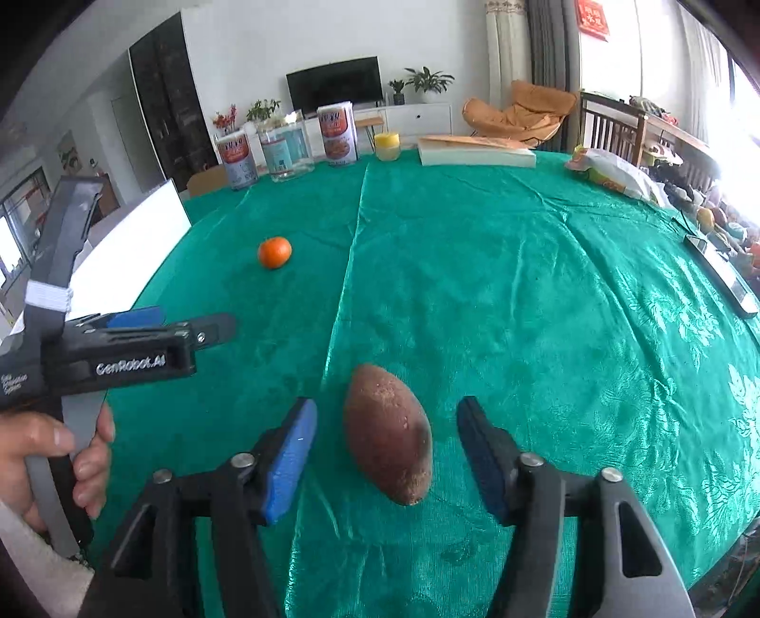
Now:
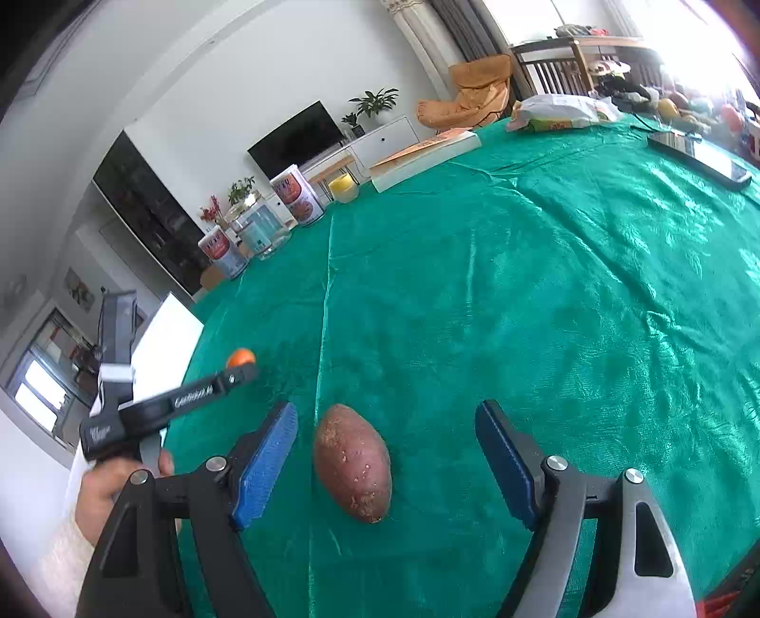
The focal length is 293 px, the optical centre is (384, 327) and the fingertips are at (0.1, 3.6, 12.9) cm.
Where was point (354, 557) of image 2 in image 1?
[355, 538]
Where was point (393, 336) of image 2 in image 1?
[429, 312]
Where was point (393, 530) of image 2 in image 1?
[408, 515]
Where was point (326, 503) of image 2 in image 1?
[345, 473]
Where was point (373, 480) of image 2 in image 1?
[420, 459]
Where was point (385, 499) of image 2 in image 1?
[426, 482]
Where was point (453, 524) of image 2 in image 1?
[472, 519]
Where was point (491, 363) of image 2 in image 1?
[528, 374]
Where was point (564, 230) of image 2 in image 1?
[602, 281]
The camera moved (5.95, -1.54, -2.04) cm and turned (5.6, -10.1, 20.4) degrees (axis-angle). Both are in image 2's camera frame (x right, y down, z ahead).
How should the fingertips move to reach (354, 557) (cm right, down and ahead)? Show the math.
Same point in image 1: (355, 538)
Lens distortion: too large to triangulate
Estimated depth ≈ 12.2 cm
Right of the camera ≈ -1.6 cm
Down from the camera ≈ 12.5 cm
From the fingertips = (right, down, depth) - fingertips = (-1.6, 12.5, 12.2) - (0.1, 3.6, 12.9) = (-1.7, 8.9, -0.7) cm
Would the fingertips close on that exact spot? no
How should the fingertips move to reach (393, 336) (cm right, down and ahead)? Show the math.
Same point in image 1: (429, 312)
Lens distortion: small
With the camera's turn undone = (429, 312) rotated by (-5.6, 10.1, -20.4) degrees = (479, 315)
Shift in x = 479 - 393 = 86 px
Pixels from centre = 479 - 384 = 95 px
Depth = (focal length · move right - pixels from centre · move ahead) / shift = (293 · 5.95 - 95 · (-2.04)) / 86 = (1743.35 - (-193.8)) / 86 = 1937.15 / 86 = 22.5 cm
Right of the camera = (x - centre x) · depth / focal length = (393 - 384) · 22.5 / 293 = 0.7 cm
Down from the camera = (y - centre y) · depth / focal length = (336 - 327) · 22.5 / 293 = 0.7 cm
From the fingertips = (right, down, depth) - fingertips = (0.7, 0.7, 22.5) - (0.1, 3.6, 12.9) = (0.6, -2.9, 9.6) cm
Would the fingertips close on that exact spot? no
